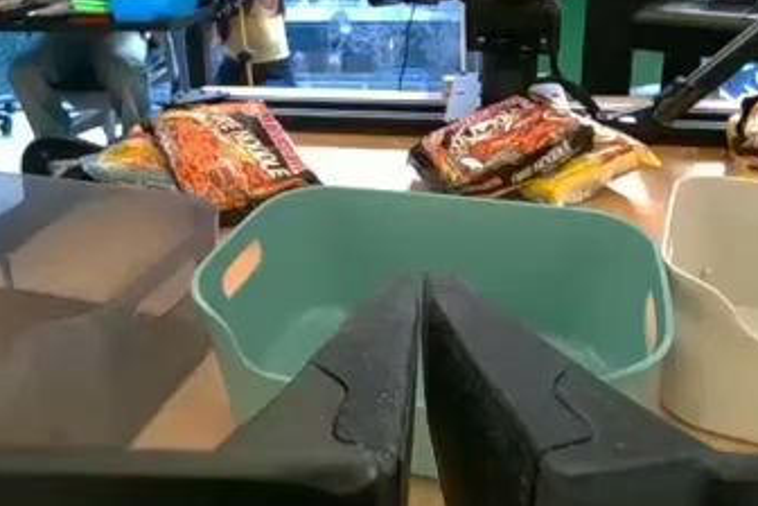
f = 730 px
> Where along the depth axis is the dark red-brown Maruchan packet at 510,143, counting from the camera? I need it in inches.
22.9 in
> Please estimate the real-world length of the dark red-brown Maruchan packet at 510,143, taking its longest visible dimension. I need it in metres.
0.132 m
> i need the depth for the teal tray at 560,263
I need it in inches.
15.9 in
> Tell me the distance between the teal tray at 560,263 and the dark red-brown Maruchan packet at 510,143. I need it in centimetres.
19.3 cm
